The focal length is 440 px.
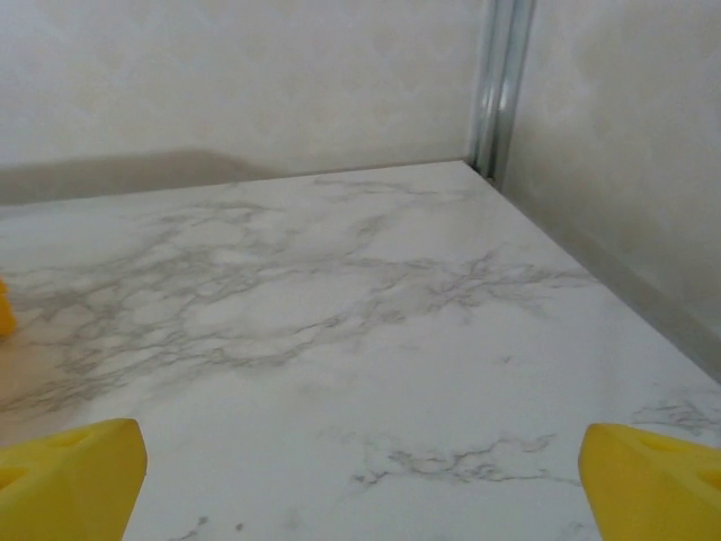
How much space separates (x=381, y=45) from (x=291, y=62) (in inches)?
3.53

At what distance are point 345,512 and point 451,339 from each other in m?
0.119

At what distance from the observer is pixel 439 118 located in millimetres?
492

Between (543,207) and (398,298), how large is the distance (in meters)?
0.246

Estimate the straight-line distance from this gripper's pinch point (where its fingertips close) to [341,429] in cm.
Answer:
12.7

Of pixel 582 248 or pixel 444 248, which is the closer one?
pixel 444 248

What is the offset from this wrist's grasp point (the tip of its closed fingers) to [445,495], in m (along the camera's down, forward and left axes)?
(0.058, 0.094, -0.036)

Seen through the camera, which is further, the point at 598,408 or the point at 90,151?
the point at 90,151

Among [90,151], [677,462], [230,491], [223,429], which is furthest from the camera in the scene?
[90,151]

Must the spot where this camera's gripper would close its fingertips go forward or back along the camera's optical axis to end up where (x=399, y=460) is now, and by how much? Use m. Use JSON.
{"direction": "forward", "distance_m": 0.108}

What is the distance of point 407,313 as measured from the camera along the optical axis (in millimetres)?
285

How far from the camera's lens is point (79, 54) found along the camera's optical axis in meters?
0.376

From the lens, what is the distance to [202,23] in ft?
1.260

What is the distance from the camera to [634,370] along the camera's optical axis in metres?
0.244

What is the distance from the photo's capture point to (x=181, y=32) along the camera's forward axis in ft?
1.260

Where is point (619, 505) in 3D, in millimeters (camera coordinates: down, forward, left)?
(43, 81, -48)

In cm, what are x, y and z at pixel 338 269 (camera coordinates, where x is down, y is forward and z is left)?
(-0.3, 32.6, 1.6)

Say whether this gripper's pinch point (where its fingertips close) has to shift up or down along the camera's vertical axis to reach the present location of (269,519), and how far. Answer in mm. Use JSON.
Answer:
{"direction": "down", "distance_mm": 64}

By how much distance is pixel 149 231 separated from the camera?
372 millimetres

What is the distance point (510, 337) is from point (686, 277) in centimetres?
15.5

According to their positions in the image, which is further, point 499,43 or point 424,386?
point 499,43

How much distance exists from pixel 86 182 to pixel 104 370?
0.901 ft

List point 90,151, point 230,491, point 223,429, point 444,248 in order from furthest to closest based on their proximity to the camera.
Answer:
1. point 90,151
2. point 444,248
3. point 223,429
4. point 230,491

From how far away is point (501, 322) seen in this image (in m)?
0.277

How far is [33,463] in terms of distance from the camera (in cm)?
7.1

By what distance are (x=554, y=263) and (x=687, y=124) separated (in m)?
0.124

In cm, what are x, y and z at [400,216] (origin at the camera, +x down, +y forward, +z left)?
(-5.0, 39.2, -3.5)
